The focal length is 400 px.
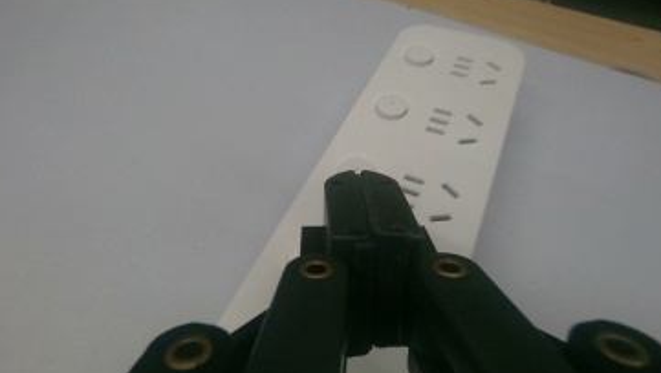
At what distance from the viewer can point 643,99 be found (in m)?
0.236

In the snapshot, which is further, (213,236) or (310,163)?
(310,163)

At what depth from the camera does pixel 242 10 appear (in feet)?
1.015

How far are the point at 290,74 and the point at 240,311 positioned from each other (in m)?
0.179

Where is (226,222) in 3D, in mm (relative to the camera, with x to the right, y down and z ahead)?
(-50, 17, 189)

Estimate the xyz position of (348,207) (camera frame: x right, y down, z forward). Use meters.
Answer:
(0.004, 0.005, 0.090)

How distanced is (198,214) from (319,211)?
7.1cm

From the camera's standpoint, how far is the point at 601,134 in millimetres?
220

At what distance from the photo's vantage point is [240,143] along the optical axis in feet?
0.723

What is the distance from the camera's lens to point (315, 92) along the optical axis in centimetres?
24.7

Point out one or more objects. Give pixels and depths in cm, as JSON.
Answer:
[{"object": "round button", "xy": [392, 105], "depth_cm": 18.8}]

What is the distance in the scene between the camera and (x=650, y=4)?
63.90 inches

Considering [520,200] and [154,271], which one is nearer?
[154,271]

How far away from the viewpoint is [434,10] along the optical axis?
0.336 m

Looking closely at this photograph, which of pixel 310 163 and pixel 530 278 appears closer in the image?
pixel 530 278

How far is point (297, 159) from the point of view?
0.212 metres

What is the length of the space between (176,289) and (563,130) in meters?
0.214

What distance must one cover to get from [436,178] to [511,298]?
5.8cm
